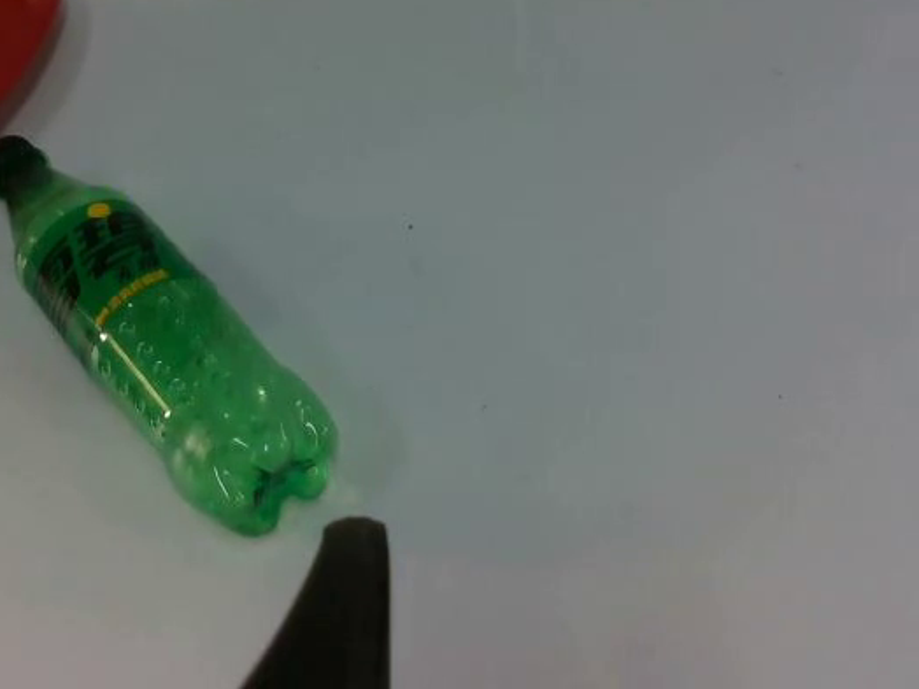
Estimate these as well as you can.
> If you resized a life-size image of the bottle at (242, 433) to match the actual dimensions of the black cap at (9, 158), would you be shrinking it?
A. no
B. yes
B
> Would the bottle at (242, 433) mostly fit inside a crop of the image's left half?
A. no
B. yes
B
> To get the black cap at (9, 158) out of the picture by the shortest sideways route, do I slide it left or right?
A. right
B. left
B
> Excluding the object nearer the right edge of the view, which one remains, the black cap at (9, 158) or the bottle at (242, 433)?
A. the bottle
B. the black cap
B
